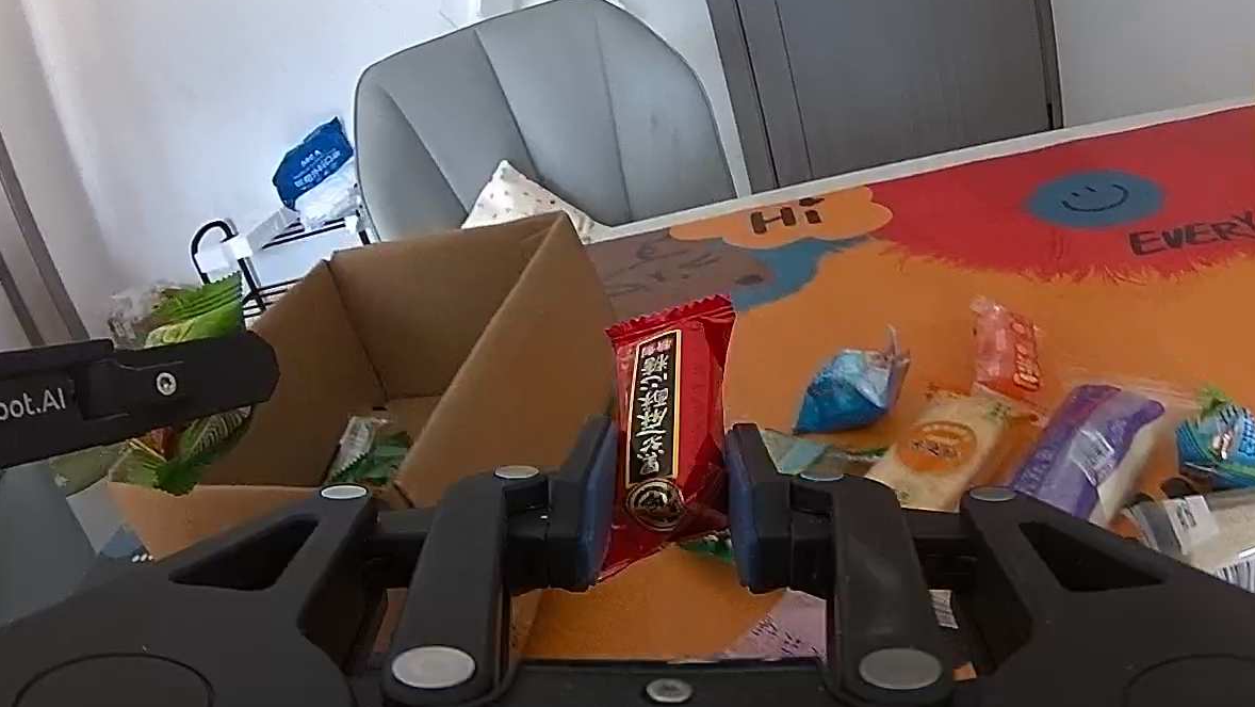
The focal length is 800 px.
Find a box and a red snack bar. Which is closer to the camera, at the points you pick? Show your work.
Box: pixel (353, 331), depth ≈ 41.2 cm
Red snack bar: pixel (672, 354), depth ≈ 14.1 cm
Depths: 14.1 < 41.2
Closer to the camera: red snack bar
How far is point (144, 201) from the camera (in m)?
2.148
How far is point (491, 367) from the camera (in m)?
0.265
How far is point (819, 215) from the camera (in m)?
0.534
